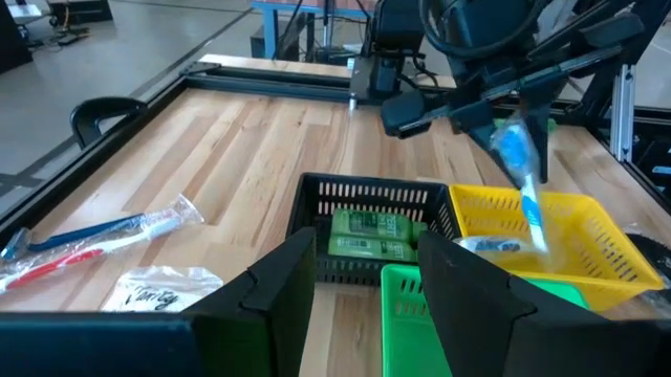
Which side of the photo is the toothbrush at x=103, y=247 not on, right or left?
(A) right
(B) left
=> A
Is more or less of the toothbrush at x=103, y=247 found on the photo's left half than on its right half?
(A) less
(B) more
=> B
